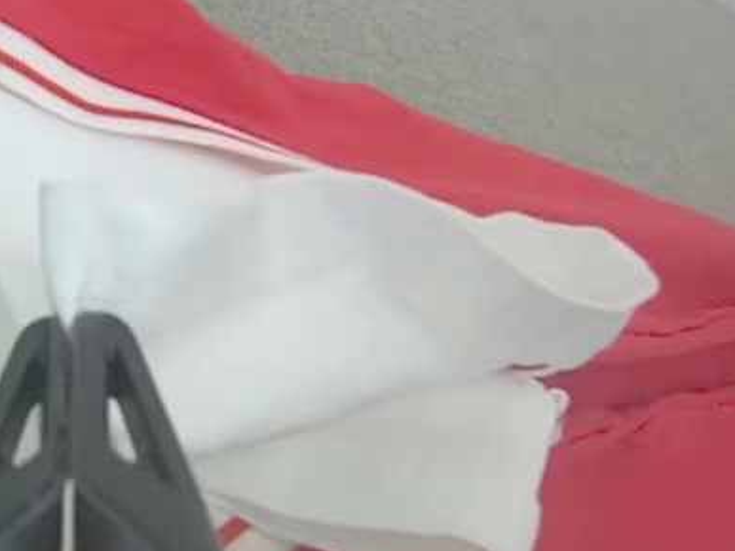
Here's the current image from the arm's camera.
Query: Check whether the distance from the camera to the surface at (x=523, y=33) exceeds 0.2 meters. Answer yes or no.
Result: yes
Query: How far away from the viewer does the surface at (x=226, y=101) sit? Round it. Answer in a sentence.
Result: It's about 0.21 meters away.
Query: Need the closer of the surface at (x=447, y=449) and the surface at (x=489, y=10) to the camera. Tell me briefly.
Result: Should be the surface at (x=447, y=449).
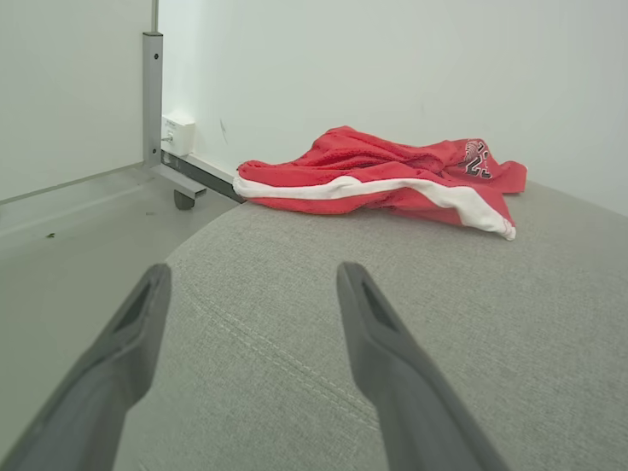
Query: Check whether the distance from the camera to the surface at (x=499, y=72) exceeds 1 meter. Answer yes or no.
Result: no
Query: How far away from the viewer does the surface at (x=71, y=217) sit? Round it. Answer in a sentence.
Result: It's about 0.87 meters away.
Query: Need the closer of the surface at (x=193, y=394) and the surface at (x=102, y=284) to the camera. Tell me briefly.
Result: Should be the surface at (x=193, y=394).
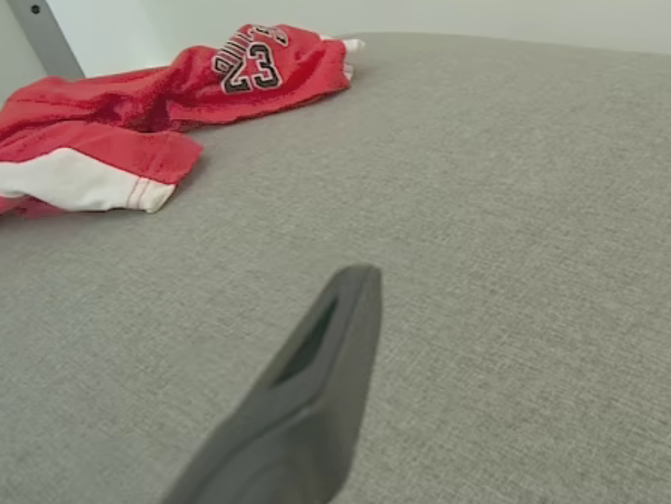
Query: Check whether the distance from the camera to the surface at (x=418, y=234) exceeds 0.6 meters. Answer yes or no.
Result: no
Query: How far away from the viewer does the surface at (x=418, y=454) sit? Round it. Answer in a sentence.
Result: It's about 0.22 meters away.
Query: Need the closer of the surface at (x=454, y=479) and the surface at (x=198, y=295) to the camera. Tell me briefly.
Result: Should be the surface at (x=454, y=479).
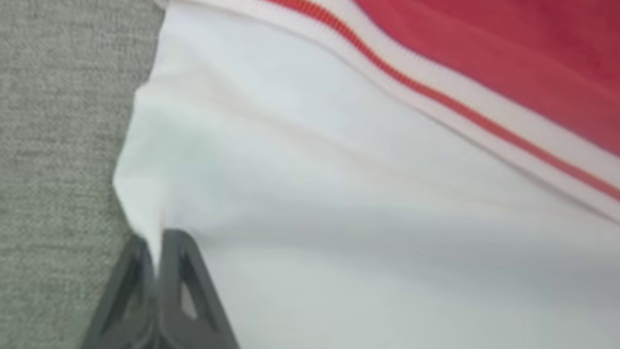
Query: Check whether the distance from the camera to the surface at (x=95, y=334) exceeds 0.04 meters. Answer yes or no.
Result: yes
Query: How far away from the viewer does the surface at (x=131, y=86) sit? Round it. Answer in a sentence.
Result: It's about 0.12 meters away.
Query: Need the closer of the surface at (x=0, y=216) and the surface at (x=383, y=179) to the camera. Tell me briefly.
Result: Should be the surface at (x=0, y=216).
